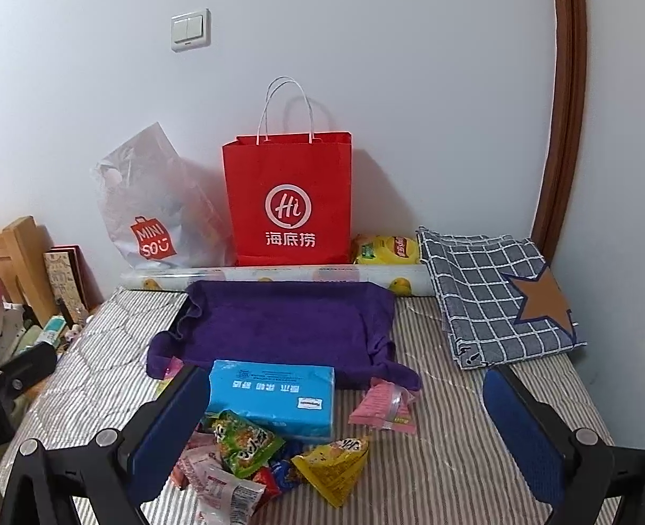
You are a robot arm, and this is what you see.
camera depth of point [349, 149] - 51 cm.
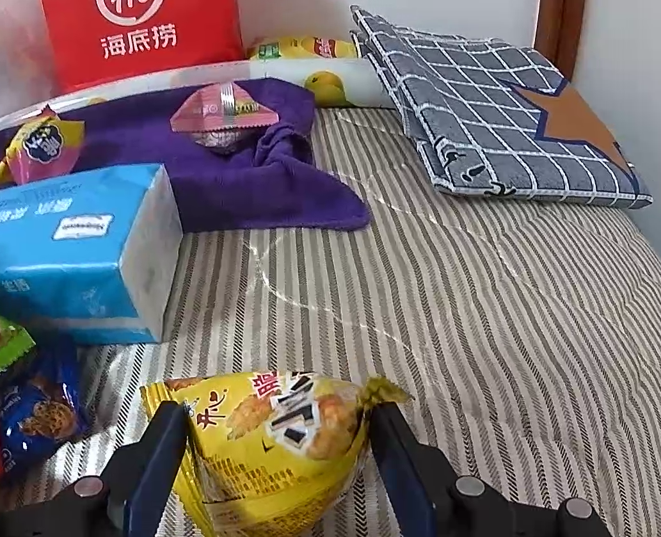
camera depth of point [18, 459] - 11 cm.
